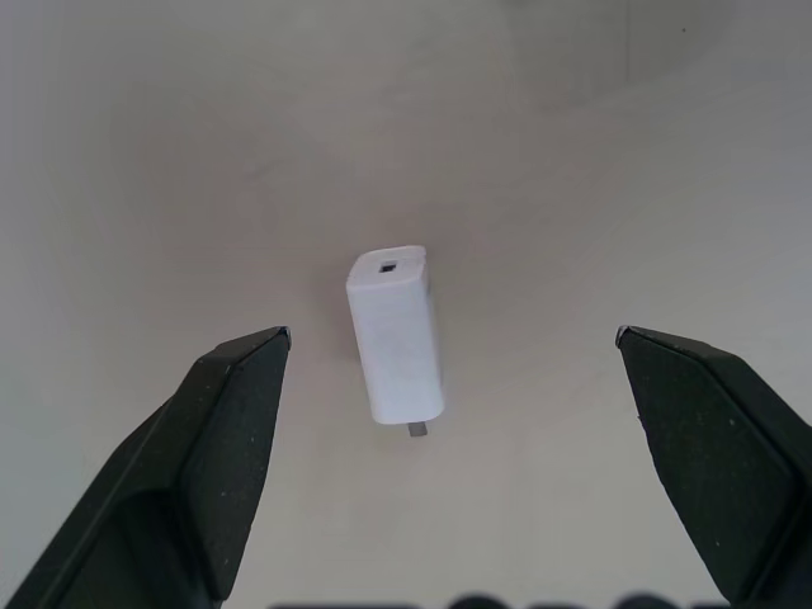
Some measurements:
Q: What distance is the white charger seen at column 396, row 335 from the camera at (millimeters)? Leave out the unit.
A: 151
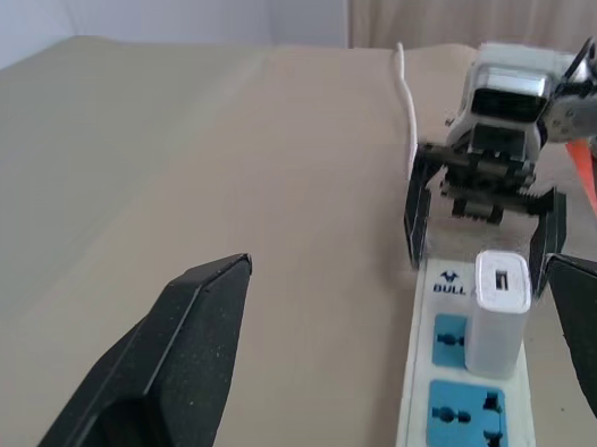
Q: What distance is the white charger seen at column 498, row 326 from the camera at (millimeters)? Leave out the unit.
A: 193
